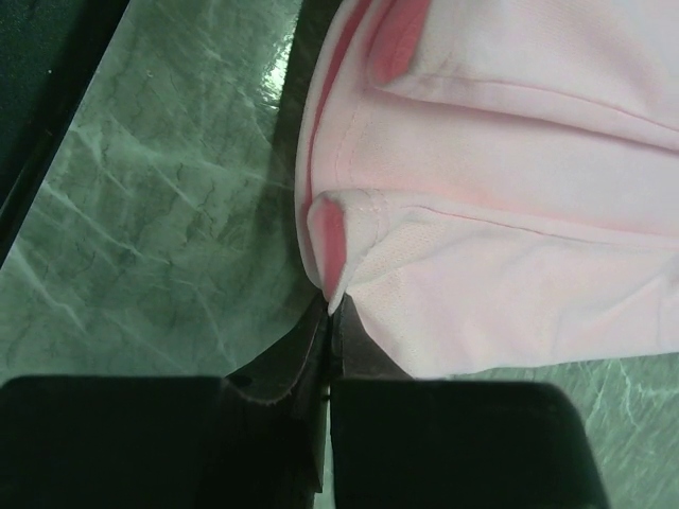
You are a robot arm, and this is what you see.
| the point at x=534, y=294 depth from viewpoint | 21.5 centimetres. |
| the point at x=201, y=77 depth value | 12.3 centimetres. |
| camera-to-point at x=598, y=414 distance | 30.4 centimetres. |
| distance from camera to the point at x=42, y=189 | 11.6 centimetres. |
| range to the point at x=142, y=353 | 14.4 centimetres. |
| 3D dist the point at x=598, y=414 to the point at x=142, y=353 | 31.3 centimetres. |
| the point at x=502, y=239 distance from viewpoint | 18.9 centimetres. |
